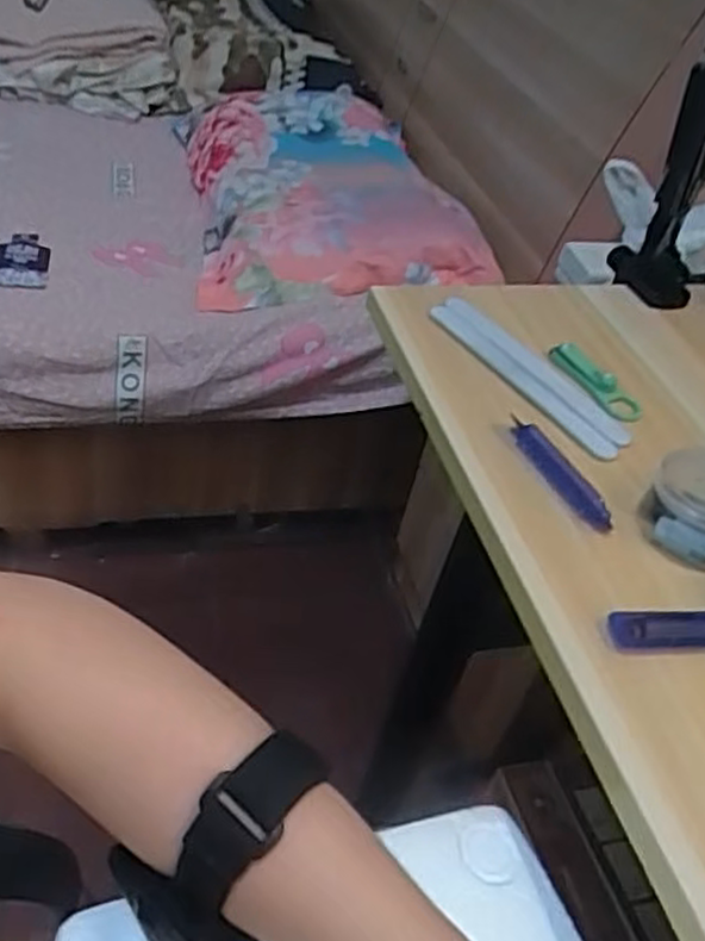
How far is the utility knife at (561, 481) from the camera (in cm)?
49.2
